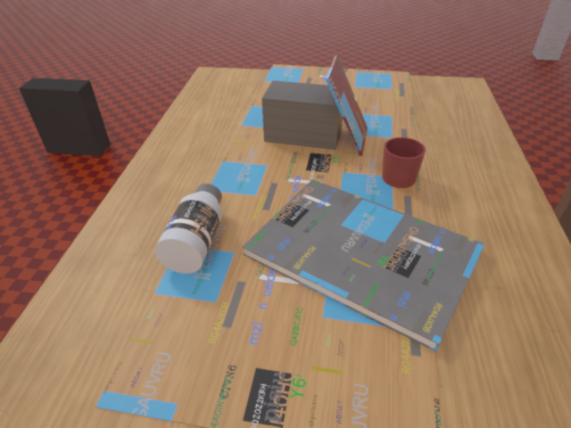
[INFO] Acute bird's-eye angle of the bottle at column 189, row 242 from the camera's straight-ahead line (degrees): 10
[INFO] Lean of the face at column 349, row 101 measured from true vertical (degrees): 26
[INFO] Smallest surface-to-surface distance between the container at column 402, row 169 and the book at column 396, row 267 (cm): 5.1
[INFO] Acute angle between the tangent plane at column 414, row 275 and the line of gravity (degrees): 90
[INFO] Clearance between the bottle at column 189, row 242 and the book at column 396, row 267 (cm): 3.0
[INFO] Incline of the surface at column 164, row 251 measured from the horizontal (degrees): 90
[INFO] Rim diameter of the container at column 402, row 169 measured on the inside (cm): 4.3
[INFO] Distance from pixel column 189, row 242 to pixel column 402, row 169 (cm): 26.0
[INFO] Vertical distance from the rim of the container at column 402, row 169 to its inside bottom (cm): 4.2
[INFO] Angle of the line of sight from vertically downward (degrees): 49
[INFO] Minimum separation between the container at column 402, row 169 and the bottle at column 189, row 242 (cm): 19.6
